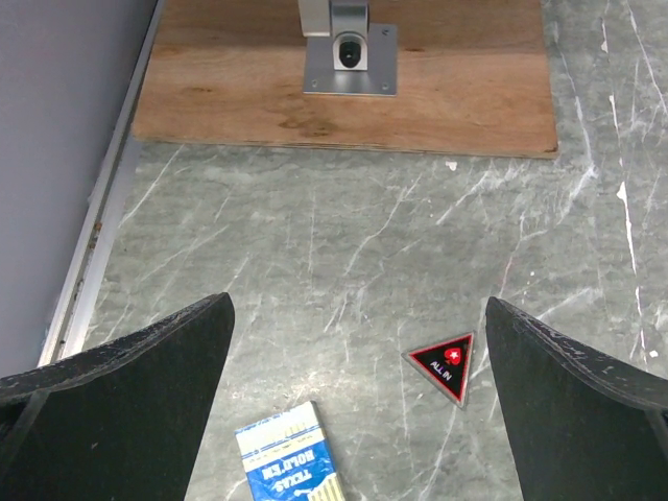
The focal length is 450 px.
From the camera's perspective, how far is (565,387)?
0.08 metres

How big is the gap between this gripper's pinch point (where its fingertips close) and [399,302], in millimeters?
270

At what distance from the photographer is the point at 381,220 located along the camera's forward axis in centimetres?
44.2

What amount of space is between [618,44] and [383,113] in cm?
30.3

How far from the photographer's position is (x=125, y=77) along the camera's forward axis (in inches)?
21.77

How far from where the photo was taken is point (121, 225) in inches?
18.04

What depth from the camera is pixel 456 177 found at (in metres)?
0.45

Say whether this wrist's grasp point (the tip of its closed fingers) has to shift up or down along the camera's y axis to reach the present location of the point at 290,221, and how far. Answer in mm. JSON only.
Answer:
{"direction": "up", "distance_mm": 46}

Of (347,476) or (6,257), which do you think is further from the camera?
(6,257)

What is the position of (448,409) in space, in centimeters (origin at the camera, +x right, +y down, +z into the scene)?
(9.8, 13.7, 37.7)

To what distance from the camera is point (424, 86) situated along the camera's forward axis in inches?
18.93

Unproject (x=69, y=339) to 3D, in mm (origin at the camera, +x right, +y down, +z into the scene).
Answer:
(-242, 82, 435)

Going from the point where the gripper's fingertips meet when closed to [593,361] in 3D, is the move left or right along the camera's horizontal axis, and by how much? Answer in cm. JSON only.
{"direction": "right", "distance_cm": 4.5}

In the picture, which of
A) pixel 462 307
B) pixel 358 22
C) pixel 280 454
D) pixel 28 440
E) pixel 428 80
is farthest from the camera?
pixel 428 80

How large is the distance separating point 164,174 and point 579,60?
1.573ft

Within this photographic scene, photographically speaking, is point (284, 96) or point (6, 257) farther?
point (284, 96)

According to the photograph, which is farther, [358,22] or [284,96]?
[284,96]

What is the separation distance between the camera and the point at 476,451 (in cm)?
36.4

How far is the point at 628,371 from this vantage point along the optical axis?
0.268 ft

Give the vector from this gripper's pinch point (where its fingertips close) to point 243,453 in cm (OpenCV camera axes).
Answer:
(-7.8, 14.1, 20.9)

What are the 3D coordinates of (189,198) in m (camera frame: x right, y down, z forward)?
(-0.143, -0.051, 0.464)

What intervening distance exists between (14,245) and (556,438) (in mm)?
465

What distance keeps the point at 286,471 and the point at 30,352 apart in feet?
0.90

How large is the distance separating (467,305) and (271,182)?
0.23 m

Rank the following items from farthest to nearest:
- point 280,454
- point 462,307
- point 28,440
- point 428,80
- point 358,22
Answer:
1. point 428,80
2. point 358,22
3. point 462,307
4. point 280,454
5. point 28,440

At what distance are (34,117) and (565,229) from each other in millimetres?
506

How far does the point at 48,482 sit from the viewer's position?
0.07 meters
